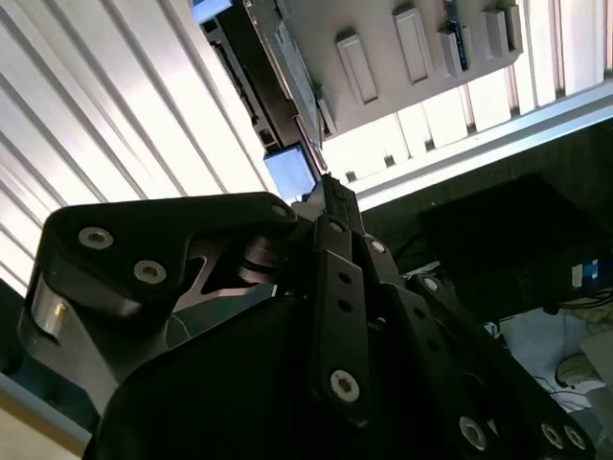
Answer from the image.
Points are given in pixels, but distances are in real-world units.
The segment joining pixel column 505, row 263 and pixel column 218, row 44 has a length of 107 cm.
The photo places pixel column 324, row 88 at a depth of 32 cm.
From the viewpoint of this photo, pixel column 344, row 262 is 10 cm away.
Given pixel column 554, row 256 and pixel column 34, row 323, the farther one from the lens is pixel column 554, row 256.
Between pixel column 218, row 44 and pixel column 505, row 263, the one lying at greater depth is pixel column 505, row 263.
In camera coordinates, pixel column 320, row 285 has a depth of 9 cm.
